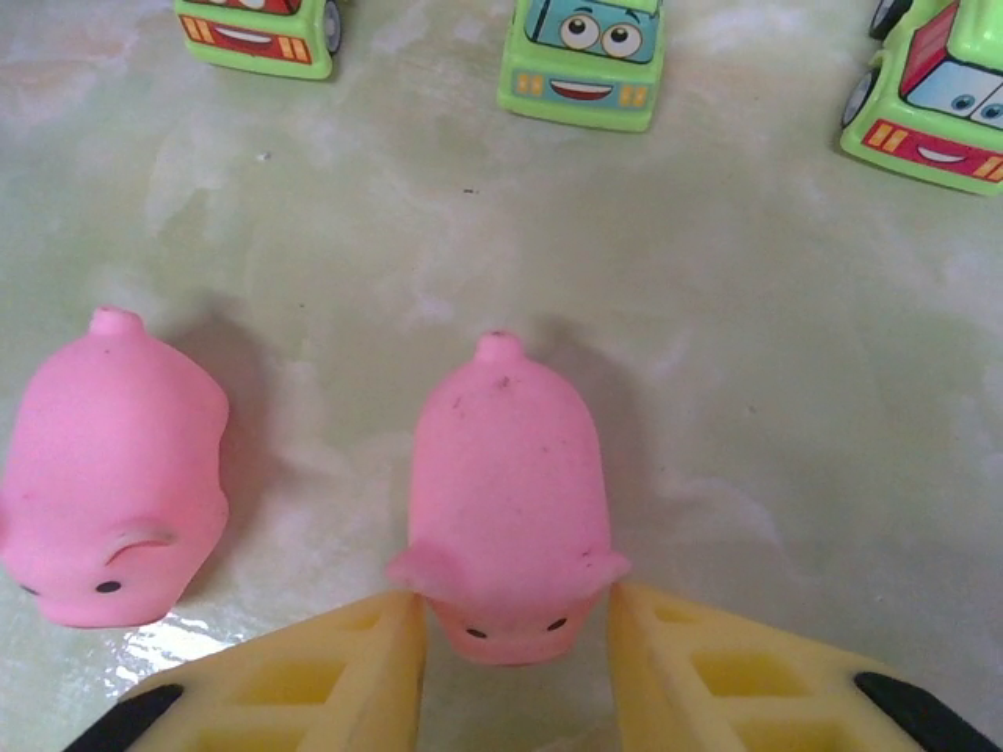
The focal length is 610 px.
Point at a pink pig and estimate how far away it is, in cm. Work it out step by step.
Position in the image: (113, 502)
Opposite edges: (114, 309), (114, 625)
Apparent size = 625 - 309 = 316 px
True size: about 4.9 cm
Distance from the camera = focal length * true size / apparent size = 610 * 4.9 / 316 = 9.5 cm
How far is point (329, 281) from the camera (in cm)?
11.8
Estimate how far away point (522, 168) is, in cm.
12.1
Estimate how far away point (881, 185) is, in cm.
11.6
